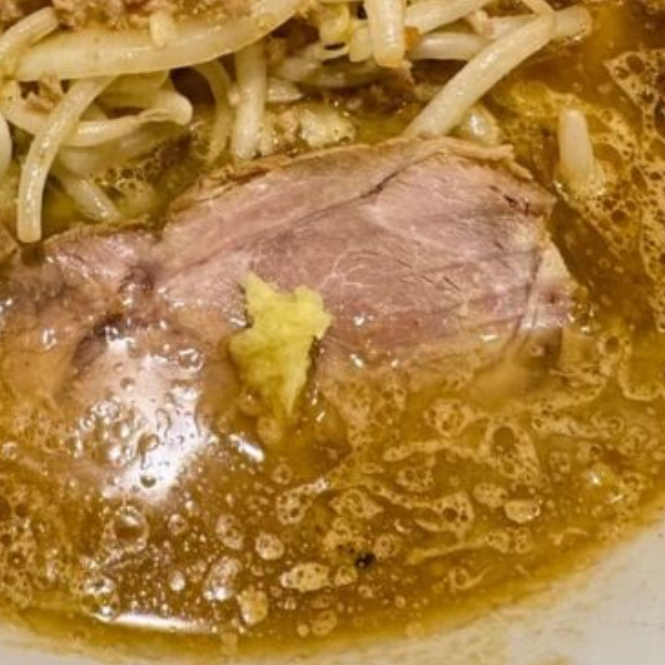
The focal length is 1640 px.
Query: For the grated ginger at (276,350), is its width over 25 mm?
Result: no
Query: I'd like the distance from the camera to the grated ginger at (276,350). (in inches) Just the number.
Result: 8.3
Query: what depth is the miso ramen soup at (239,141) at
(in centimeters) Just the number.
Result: 23.2
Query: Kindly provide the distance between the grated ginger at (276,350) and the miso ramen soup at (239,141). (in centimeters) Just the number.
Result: 3.4
